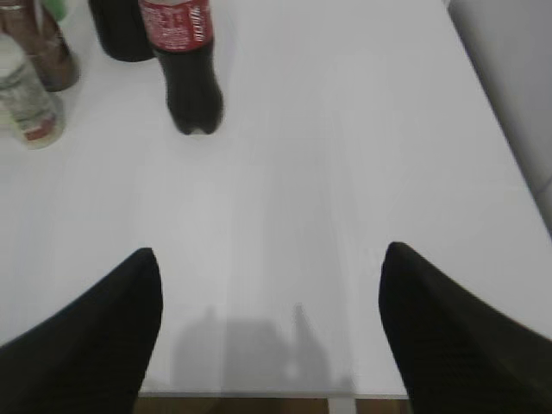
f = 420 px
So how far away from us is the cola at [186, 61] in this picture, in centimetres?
About 38.5 centimetres.
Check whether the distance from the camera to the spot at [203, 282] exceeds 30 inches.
no
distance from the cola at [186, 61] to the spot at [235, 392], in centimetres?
Roughly 28.2 centimetres.
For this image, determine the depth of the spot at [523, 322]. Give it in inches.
That's 13.9 inches.
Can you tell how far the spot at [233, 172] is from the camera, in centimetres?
It's 43.9 centimetres away.
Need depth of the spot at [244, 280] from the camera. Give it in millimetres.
That's 372 millimetres.
